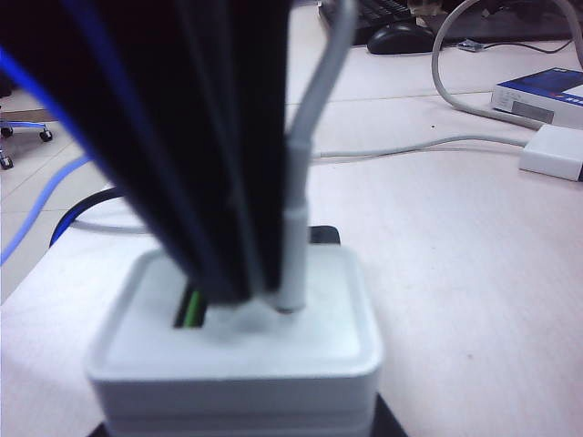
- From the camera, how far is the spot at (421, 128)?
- Its depth is about 15.2in.
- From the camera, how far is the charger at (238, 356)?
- Its depth is about 2.6in.
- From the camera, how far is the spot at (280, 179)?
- Its depth is about 2.4in.
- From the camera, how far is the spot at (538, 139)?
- Its depth is about 12.2in.
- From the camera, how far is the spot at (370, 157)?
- Its depth is about 13.6in.
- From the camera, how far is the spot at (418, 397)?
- Its depth is about 6.5in.
